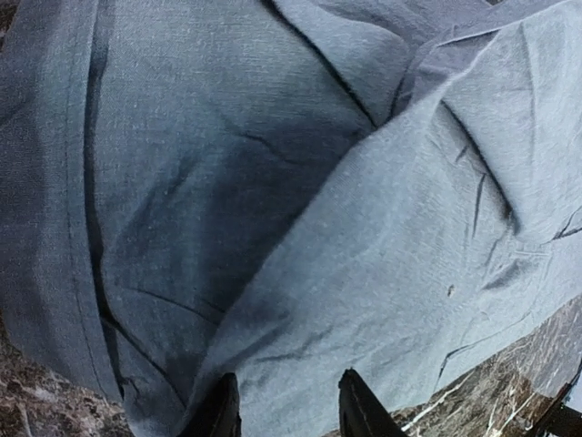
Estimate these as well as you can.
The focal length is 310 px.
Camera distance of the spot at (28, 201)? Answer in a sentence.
Looking through the camera, the spot at (28, 201) is about 2.8 inches away.

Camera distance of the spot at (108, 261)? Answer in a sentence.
Looking through the camera, the spot at (108, 261) is about 3.3 inches away.

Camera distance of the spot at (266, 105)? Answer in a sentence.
Looking through the camera, the spot at (266, 105) is about 4.0 inches away.

